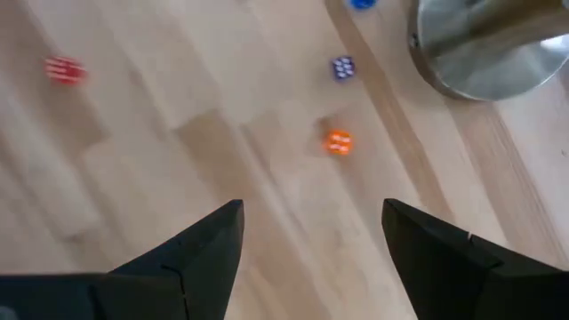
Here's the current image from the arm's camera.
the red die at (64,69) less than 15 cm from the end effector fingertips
No
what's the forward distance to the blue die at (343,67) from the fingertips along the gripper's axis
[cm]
The along-axis distance from the fingertips to the blue die at (343,67) works out to 10.9 cm.
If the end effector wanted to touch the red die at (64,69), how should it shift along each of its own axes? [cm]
The hand-frame displacement from the fingertips to the red die at (64,69) is 16.6 cm left, 4.4 cm up and 11.0 cm forward.
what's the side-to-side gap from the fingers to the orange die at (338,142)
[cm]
The lateral offset of the orange die at (338,142) from the gripper fingertips is 2.3 cm right.
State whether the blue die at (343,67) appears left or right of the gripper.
The blue die at (343,67) is positioned to the gripper's right.
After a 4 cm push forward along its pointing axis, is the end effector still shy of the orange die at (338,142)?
Yes
